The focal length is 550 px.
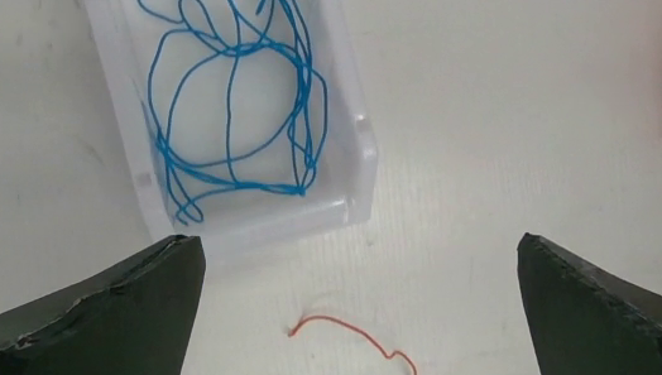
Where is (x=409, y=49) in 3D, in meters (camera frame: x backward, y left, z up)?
(-0.373, -0.054, 0.094)

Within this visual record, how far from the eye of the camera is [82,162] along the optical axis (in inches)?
12.95

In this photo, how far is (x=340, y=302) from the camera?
14.39 inches

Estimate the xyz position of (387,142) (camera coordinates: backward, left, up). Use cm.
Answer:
(-37.0, -3.8, 3.1)

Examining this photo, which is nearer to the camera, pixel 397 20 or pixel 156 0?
pixel 156 0

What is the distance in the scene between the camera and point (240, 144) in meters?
0.348

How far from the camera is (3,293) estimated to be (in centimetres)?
32.1

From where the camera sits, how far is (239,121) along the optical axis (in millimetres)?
348

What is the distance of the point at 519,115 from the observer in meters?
0.392

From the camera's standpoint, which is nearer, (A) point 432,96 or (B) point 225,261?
(B) point 225,261

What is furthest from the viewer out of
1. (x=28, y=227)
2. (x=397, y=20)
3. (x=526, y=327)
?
(x=526, y=327)

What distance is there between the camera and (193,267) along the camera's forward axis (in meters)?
0.145

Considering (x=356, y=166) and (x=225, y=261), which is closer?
(x=356, y=166)

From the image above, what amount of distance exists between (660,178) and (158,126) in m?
0.377

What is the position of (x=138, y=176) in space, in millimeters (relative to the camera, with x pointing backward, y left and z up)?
(-270, 92, 6)

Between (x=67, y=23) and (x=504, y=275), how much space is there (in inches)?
12.93

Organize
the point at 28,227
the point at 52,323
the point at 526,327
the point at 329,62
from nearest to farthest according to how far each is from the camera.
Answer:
the point at 52,323, the point at 329,62, the point at 28,227, the point at 526,327

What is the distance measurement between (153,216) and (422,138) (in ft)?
0.616

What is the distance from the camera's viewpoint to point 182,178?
0.341m

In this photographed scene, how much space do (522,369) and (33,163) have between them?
35.3cm

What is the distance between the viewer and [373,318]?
371 millimetres

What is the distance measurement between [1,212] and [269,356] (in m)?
0.179

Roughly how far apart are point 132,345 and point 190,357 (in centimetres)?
25.3
